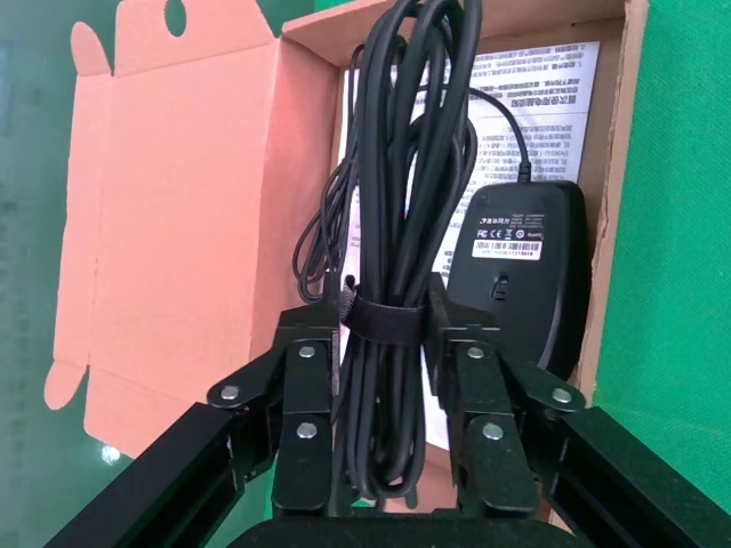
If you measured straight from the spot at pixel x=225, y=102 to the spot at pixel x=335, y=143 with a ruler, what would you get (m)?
about 0.064 m
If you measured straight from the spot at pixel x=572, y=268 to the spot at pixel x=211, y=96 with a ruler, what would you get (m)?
about 0.210 m
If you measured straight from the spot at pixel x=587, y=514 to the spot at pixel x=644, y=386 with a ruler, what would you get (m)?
about 0.127 m
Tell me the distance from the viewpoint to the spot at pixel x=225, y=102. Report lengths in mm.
about 271 mm
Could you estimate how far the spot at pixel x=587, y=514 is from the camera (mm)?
about 95 mm
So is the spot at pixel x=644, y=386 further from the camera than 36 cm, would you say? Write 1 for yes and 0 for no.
0
